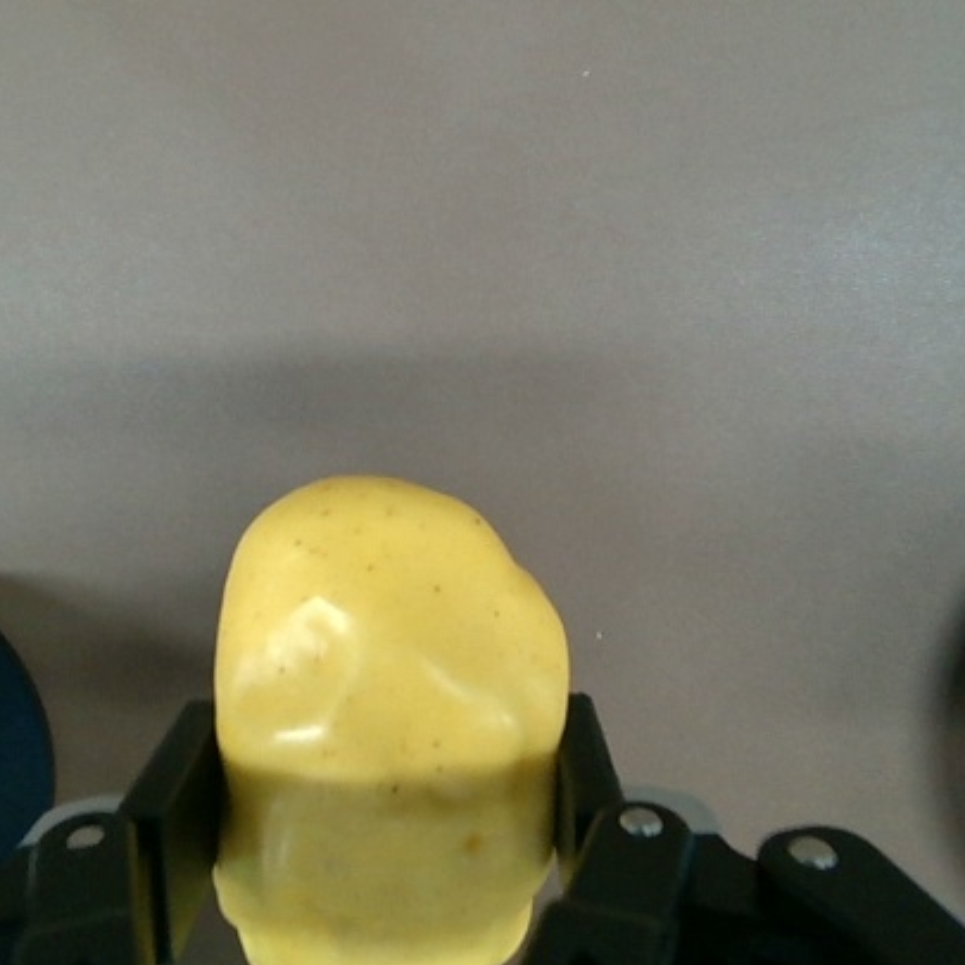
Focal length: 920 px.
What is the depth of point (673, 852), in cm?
10.9
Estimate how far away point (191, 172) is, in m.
0.331
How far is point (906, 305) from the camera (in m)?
0.291
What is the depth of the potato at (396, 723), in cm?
13.6
